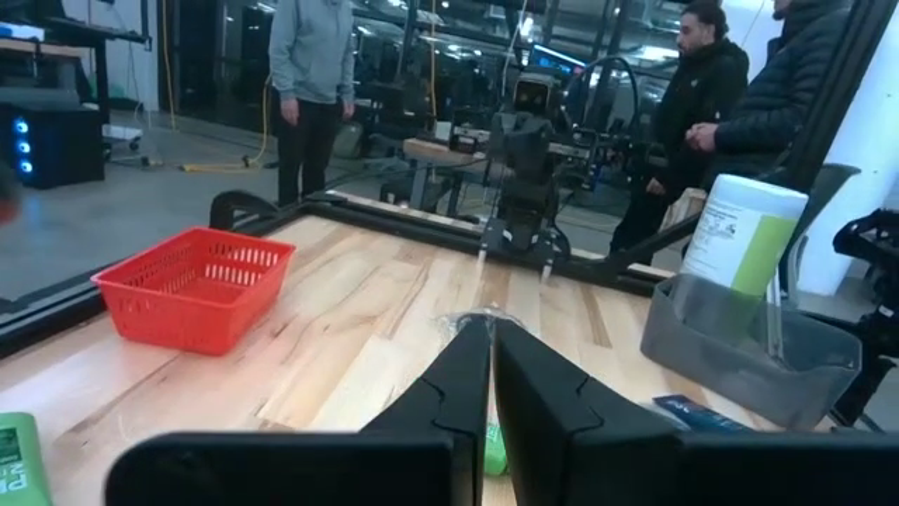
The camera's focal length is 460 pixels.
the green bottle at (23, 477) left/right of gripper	left
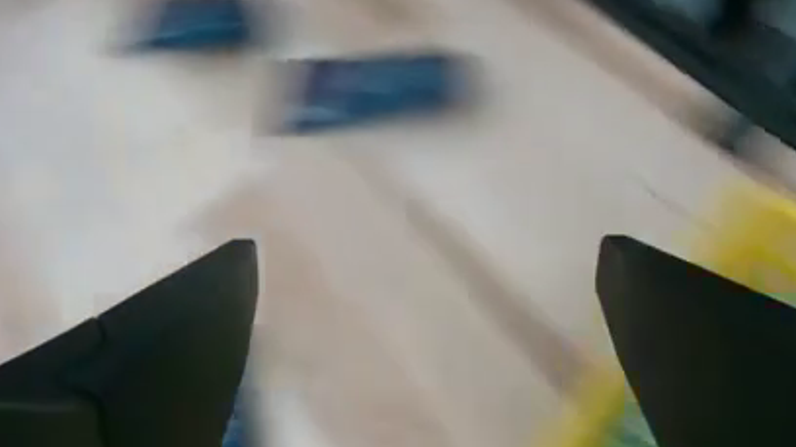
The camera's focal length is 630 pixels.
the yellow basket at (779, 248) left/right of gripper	right
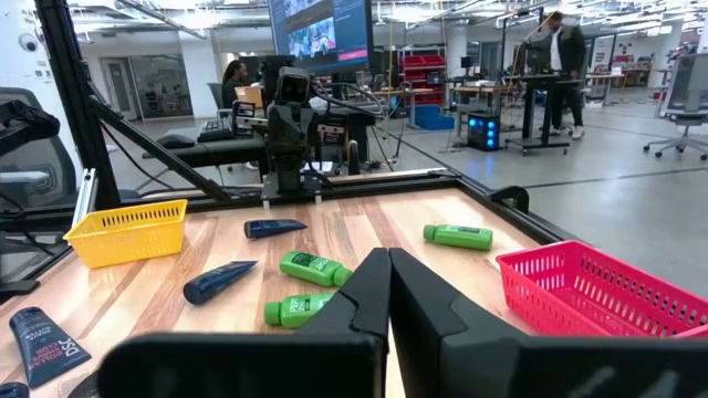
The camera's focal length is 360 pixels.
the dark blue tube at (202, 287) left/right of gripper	left
